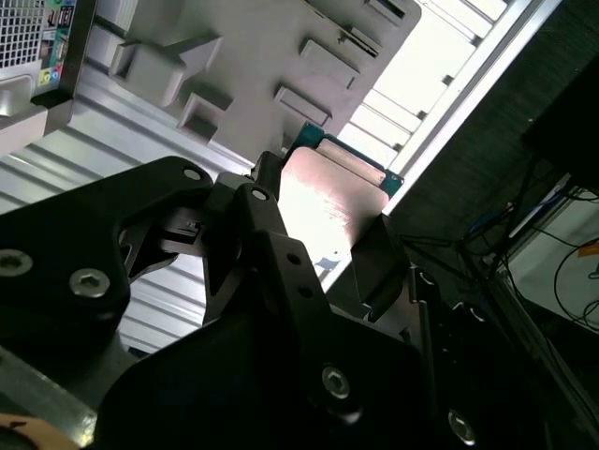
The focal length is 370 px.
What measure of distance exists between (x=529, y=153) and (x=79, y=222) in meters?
1.449

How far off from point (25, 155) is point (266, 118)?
10.83 inches

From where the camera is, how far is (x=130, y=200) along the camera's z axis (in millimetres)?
84

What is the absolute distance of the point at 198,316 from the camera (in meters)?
0.531

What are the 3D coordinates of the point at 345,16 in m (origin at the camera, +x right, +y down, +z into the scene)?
(0.042, -0.183, 0.326)

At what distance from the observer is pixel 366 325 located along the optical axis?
0.284 feet

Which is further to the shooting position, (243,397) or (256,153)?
(256,153)

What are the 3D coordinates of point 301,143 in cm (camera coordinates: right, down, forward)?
(0.1, -2.8, 13.4)

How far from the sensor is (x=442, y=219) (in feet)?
4.541

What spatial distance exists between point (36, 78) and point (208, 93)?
0.143 metres

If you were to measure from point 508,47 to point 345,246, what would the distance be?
1.007 ft

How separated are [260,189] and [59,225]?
2.21 inches

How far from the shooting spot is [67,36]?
325mm

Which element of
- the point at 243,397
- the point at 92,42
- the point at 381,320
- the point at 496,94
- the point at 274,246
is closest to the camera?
the point at 243,397

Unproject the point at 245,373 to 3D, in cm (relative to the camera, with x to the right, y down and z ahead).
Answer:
(-0.9, 2.6, 6.5)

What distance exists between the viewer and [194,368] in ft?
0.201

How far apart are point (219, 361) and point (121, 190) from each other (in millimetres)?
46

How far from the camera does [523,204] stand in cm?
126.0

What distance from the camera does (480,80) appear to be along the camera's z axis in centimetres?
35.6

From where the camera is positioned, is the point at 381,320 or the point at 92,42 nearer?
the point at 381,320

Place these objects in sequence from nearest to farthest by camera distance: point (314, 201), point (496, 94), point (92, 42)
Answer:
point (314, 201), point (92, 42), point (496, 94)

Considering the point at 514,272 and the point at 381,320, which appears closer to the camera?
the point at 381,320

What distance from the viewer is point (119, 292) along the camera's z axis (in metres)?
0.063
